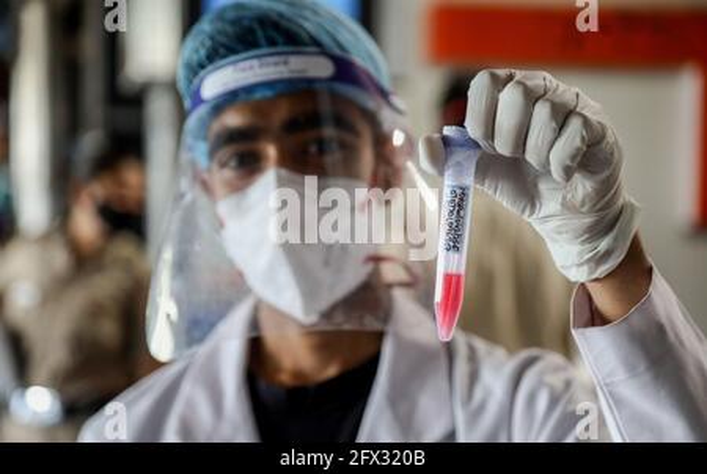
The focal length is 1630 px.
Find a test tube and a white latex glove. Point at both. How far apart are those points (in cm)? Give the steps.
Test tube: pixel (454, 226), depth ≈ 100.5 cm
White latex glove: pixel (549, 167), depth ≈ 99.1 cm
Gap across the image ≈ 6.7 cm
Depth gap = 100.5 - 99.1 = 1.4 cm
Total distance = sqrt(gap across the image^2 + depth gap^2) = sqrt(6.7^2 + 1.4^2) = 6.8 cm
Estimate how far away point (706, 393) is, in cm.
103.5
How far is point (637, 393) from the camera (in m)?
1.035
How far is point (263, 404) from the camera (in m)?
1.182
